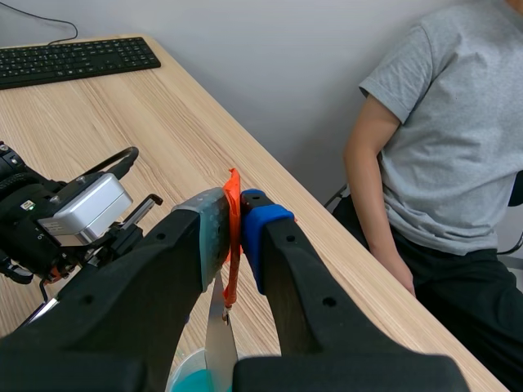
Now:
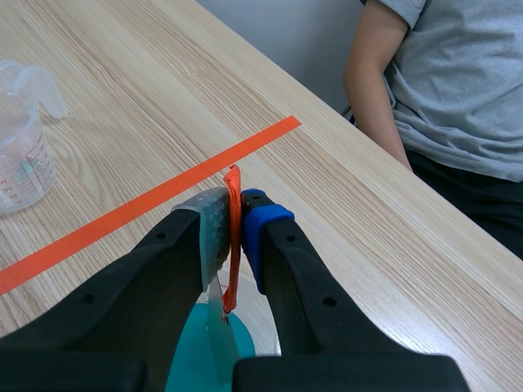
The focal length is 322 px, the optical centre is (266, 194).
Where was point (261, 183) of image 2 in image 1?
hidden
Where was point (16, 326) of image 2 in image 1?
hidden
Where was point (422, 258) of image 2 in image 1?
hidden
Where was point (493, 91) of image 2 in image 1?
[461, 186]
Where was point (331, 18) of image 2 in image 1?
[338, 97]
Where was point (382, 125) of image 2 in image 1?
[366, 200]
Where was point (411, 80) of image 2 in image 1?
[396, 165]
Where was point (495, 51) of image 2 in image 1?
[464, 155]
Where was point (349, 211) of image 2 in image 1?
hidden
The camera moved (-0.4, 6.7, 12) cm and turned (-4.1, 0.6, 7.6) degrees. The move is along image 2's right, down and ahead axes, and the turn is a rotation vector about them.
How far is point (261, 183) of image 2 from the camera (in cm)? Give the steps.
Same point in image 1: hidden, so can't triangulate
Depth: about 35.5 cm
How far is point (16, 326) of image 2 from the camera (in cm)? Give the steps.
Same point in image 1: hidden, so can't triangulate
Depth: about 23.5 cm
